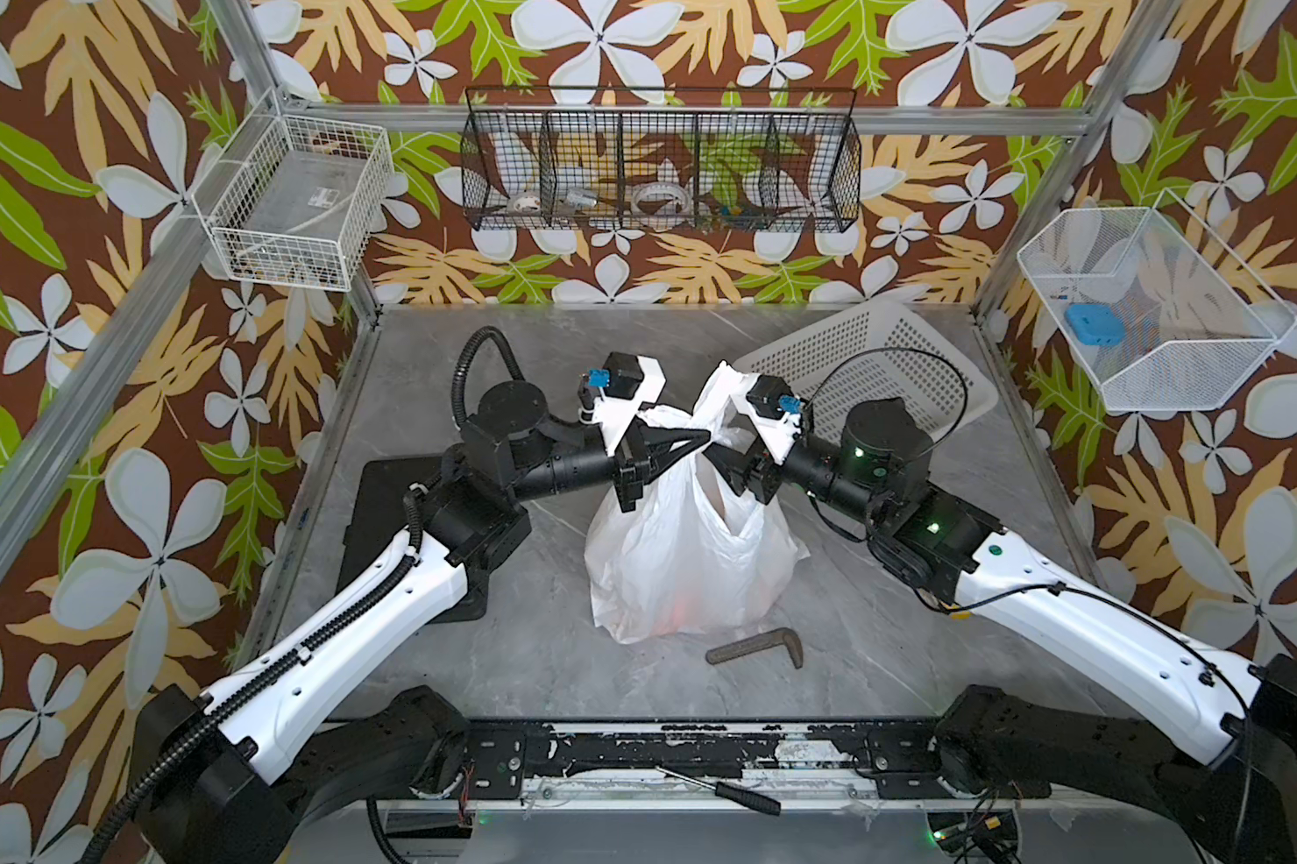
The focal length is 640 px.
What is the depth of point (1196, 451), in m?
0.772
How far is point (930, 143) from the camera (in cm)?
99.9
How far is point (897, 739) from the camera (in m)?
0.779
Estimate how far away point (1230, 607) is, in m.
0.723
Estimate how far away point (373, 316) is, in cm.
125.0
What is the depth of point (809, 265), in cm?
120.5
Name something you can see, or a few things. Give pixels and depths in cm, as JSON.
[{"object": "blue object in basket", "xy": [1095, 324], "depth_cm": 84.1}, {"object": "black wire basket", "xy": [579, 157], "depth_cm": 100.9}, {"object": "black base mounting rail", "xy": [903, 747], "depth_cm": 77.6}]
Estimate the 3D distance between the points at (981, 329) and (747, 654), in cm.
81.2
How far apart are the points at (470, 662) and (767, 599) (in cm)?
39.2
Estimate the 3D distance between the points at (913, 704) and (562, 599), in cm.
46.8
